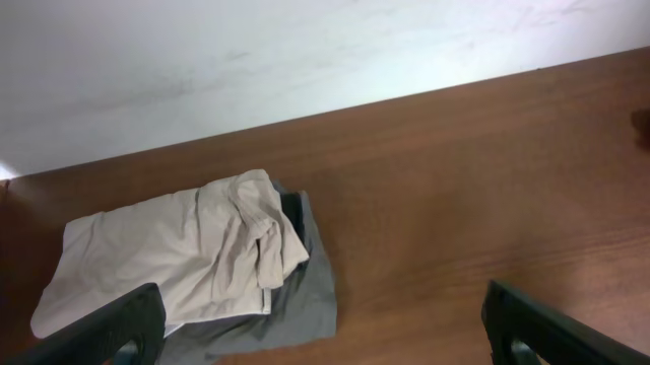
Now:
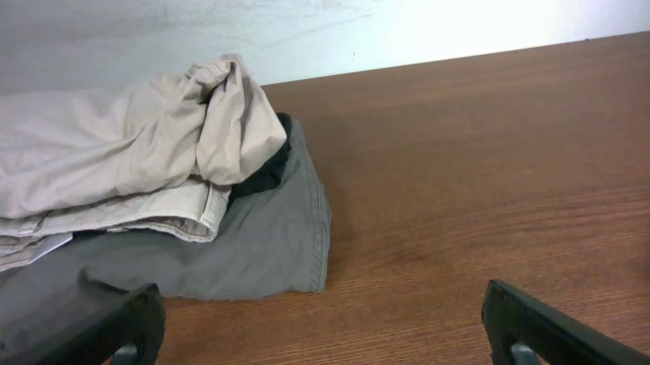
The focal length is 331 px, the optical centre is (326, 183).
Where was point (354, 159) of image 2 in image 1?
[348, 220]
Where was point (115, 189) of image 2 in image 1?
[211, 302]
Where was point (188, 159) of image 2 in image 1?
[253, 283]
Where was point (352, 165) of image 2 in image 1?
[346, 226]
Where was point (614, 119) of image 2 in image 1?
[536, 176]
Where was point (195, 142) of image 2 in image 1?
[256, 271]
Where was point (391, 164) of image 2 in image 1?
[374, 225]
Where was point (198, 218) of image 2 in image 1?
[262, 311]
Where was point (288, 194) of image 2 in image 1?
[309, 278]
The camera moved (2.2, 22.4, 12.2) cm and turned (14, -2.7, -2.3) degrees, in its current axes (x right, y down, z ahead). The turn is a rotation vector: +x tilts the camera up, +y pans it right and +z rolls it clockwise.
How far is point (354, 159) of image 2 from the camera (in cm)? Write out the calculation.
In image 1: (348, 220)
Lens distortion: small
Corrected for the turn = (348, 220) rotated by (-14, 2.7, 2.3) degrees = (362, 308)
Disparity in y = 308 − 159 = 149 px
Pixels from centre = 308 − 183 = 125 px
Depth = (focal length × move down − pixels from centre × move ahead) / disparity = (331 × 22.4 − 125 × 12.2) / 149 = (7414.4 − 1525) / 149 = 5889.4 / 149 = 39.5 cm
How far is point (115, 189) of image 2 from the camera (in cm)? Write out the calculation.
In image 1: (211, 302)
Lens distortion: small
Corrected for the turn = (211, 302) rotated by (-14, 2.7, 2.3) degrees = (208, 396)
Disparity in y = 396 − 189 = 207 px
Pixels from centre = 396 − 183 = 213 px
Depth = (focal length × move down − pixels from centre × move ahead) / disparity = (331 × 22.4 − 213 × 12.2) / 207 = (7414.4 − 2598.6) / 207 = 4815.8 / 207 = 23.3 cm
